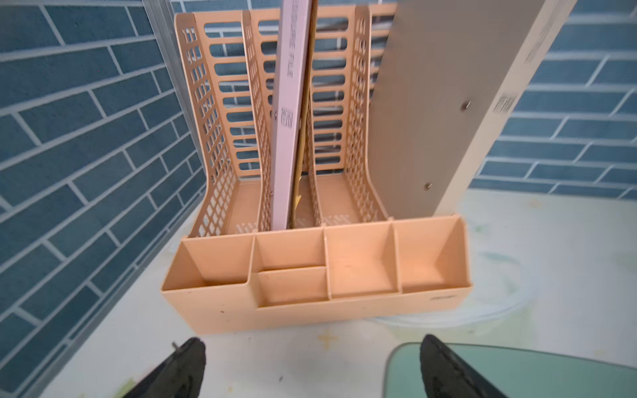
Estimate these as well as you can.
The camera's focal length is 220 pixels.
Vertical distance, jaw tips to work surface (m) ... 0.174
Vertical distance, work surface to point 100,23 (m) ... 0.262
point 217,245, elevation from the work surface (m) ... 0.076
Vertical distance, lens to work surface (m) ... 0.274
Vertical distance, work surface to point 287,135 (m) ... 0.190
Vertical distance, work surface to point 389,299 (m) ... 0.041
